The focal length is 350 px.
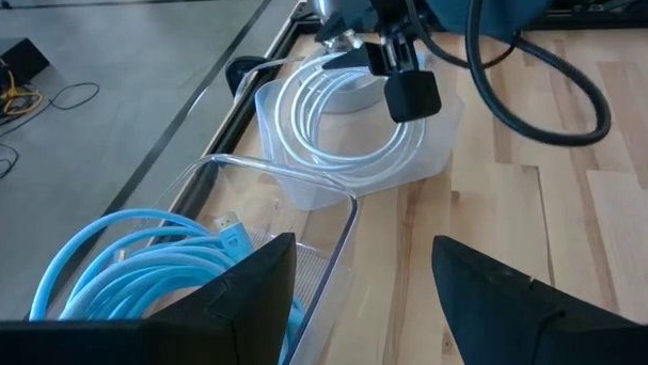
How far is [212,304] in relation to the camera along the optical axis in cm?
6.4

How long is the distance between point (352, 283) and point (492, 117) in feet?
0.889

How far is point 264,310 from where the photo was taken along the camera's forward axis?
75mm

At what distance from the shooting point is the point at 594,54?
46.6cm

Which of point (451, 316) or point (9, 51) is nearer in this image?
point (451, 316)

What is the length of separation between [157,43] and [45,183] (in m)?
1.438

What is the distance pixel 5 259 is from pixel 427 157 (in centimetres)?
196.5

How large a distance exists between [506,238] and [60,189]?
2.146 meters

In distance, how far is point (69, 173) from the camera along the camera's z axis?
1885 mm

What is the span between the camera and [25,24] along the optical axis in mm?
3401

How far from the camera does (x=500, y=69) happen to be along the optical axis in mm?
478

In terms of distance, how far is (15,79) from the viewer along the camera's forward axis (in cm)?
259.5

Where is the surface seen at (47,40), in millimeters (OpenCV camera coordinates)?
(-2466, -1270, 3145)

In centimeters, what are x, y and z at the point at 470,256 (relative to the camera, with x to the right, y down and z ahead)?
(3.7, 1.9, 8.7)

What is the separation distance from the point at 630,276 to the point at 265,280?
0.337m

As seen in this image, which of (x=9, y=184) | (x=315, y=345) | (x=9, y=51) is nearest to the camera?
(x=315, y=345)

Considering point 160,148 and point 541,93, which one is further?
point 160,148

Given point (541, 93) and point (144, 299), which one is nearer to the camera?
point (144, 299)

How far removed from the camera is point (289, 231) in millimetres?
363

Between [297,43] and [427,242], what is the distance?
424 millimetres

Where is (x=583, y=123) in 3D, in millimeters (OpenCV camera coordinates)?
(300, -69, 390)

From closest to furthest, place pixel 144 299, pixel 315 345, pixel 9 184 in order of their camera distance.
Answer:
1. pixel 144 299
2. pixel 315 345
3. pixel 9 184

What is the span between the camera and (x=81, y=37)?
3078 mm
